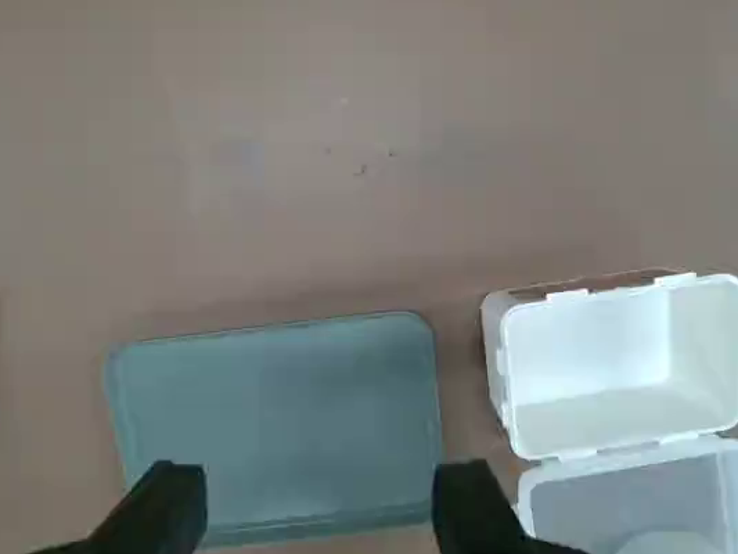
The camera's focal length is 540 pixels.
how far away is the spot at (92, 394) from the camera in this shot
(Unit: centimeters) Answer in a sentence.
The spot at (92, 394) lies at roughly 57.2 centimeters from the camera.
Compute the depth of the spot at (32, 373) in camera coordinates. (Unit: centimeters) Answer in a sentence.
The spot at (32, 373) appears at a camera distance of 56.6 centimeters.
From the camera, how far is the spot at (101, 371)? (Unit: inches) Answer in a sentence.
In camera coordinates, the spot at (101, 371) has a depth of 22.4 inches.
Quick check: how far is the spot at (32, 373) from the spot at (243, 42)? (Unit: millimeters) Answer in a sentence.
From the spot at (32, 373) to the spot at (243, 42) it is 414 millimeters.
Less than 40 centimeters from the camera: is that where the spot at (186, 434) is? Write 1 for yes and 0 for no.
0
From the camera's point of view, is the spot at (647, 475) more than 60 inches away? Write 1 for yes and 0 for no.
0
